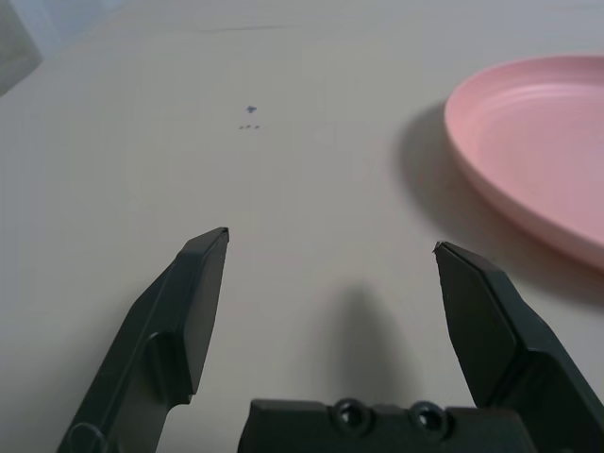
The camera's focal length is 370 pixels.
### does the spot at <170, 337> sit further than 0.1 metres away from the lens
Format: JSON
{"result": false}

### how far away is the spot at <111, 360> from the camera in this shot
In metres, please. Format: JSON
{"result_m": 0.071}

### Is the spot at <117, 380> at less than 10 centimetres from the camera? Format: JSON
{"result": true}

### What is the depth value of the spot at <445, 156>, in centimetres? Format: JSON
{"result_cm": 23.1}

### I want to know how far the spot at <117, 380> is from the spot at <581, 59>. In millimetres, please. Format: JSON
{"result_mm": 320}

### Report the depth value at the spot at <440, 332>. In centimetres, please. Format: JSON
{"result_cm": 15.6}

